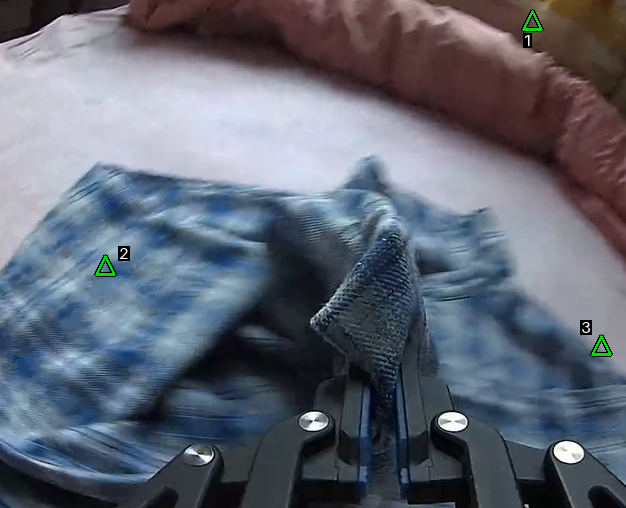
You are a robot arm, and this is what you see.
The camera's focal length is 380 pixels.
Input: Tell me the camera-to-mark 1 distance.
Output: about 70.4 centimeters
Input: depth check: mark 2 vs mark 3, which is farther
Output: mark 3
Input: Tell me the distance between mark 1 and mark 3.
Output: about 84.4 centimeters
